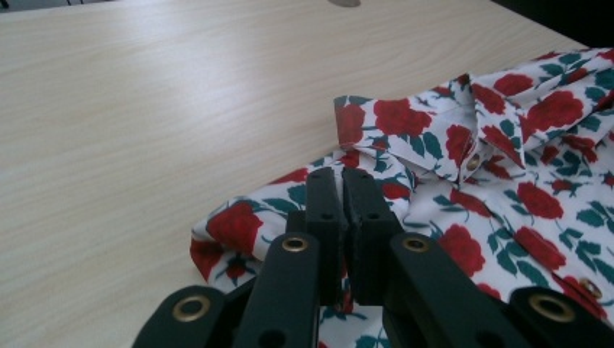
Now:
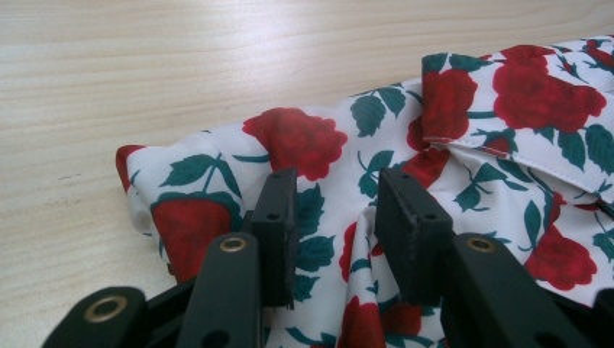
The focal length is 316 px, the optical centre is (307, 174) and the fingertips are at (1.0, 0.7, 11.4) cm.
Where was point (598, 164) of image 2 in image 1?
[431, 154]
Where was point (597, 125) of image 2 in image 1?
[428, 132]
